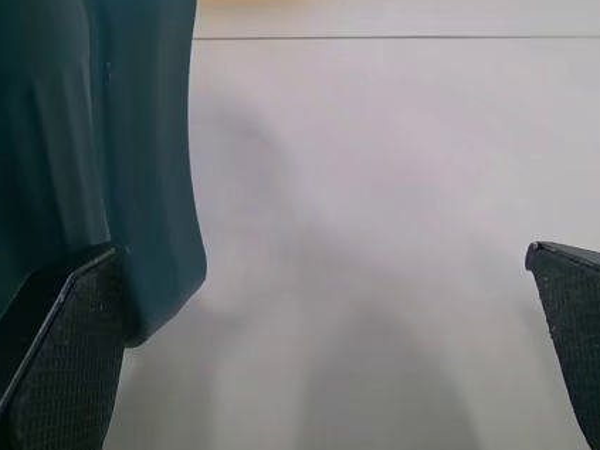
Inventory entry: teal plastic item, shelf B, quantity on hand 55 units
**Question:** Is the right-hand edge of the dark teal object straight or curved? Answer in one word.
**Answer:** Curved

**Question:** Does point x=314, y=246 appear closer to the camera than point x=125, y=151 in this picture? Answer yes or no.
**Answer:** no

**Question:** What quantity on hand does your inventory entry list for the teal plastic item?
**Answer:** 55 units

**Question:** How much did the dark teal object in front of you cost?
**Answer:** Can't tell from the photo.

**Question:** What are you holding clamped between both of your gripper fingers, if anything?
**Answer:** Nothing is clamped between them.

